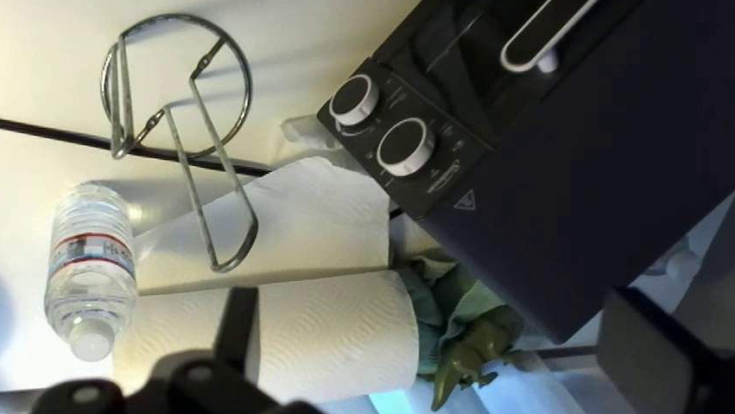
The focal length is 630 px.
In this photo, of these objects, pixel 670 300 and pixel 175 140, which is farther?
pixel 670 300

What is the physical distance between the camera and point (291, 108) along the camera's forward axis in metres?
0.58

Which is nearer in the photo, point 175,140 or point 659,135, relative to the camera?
point 659,135

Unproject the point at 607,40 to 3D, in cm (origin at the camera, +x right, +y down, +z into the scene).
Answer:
(15.0, -10.4, 42.0)

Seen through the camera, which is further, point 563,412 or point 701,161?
point 563,412

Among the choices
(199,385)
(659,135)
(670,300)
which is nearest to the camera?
(199,385)

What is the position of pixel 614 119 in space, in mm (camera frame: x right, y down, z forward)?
(167, -59, 453)

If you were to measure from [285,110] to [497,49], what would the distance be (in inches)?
7.81

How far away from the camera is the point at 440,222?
0.44 m

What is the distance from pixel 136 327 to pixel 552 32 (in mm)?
417

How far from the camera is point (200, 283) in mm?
626

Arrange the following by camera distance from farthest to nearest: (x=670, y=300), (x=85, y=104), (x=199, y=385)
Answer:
(x=670, y=300)
(x=85, y=104)
(x=199, y=385)

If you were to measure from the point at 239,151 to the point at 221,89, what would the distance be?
0.06 meters

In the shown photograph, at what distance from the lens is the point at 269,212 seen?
61.5 centimetres

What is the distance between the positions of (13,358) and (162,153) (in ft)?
0.86

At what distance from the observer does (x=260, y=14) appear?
1.736ft

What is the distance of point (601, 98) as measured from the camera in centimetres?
44.0

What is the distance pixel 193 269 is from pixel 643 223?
403 millimetres

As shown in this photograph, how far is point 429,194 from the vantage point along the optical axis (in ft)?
1.44

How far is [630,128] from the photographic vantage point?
1.514ft

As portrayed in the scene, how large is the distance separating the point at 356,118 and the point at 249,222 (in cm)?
16.6

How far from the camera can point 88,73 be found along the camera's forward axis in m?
0.50

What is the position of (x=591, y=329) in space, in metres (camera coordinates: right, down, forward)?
(0.297, 0.165, 0.869)
